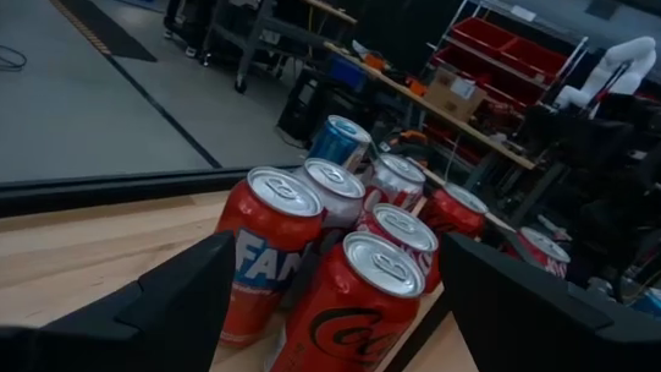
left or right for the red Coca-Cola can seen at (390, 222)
Right.
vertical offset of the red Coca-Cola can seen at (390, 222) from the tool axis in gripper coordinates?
7.3cm down.
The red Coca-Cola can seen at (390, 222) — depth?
29.6cm.
